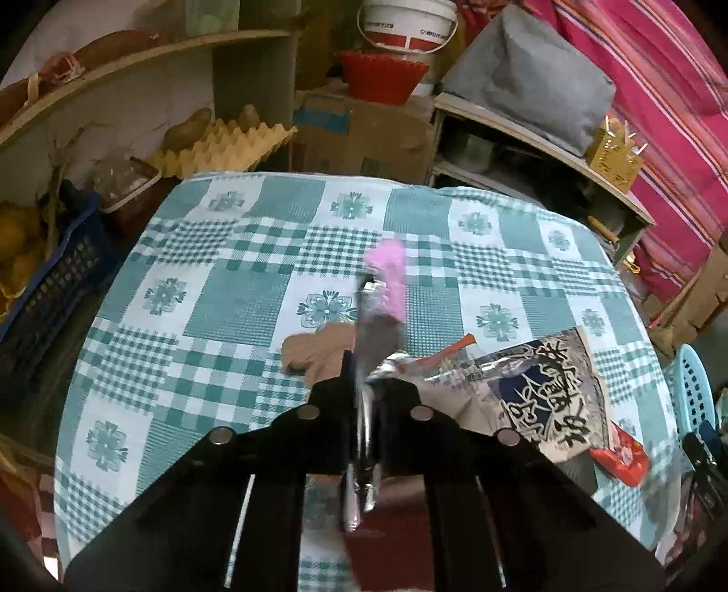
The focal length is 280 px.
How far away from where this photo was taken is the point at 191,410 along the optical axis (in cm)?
16.2

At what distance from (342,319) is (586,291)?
1.084 feet

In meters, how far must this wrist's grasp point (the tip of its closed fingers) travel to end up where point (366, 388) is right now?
0.038

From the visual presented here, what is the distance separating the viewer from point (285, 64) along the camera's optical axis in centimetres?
48.0

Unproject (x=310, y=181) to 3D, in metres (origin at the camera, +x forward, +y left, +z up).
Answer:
(0.335, 0.068, 0.137)

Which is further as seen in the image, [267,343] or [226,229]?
[226,229]

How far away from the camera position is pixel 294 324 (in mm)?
221

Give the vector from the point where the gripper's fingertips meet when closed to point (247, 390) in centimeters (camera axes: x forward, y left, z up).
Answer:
(5.0, 8.3, -3.8)

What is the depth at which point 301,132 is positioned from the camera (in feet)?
2.065

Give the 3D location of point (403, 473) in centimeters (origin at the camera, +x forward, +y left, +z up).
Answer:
(6.4, -1.1, -5.0)

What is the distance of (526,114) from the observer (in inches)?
23.00

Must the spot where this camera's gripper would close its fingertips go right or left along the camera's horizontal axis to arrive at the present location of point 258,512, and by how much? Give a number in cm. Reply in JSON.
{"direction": "left", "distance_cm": 2.2}

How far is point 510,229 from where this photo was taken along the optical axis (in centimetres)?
34.7

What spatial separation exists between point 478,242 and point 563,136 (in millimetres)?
619

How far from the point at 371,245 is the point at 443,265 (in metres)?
0.079

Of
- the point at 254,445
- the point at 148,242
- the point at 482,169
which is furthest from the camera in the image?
the point at 482,169

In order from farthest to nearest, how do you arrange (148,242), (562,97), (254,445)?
(562,97), (148,242), (254,445)

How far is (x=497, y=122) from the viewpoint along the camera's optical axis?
1.839ft

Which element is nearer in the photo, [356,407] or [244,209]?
[356,407]

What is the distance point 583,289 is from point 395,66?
0.612 m

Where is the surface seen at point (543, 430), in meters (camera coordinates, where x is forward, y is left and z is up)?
(0.129, -0.110, -0.085)

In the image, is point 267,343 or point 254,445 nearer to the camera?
point 254,445

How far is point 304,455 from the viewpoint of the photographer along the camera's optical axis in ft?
0.209

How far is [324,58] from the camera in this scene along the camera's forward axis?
0.615 meters

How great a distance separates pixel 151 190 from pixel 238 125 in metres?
0.348

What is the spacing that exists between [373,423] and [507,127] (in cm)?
74.3

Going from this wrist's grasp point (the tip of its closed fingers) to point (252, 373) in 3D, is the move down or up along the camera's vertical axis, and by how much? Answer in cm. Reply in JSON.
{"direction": "down", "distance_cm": 2.7}
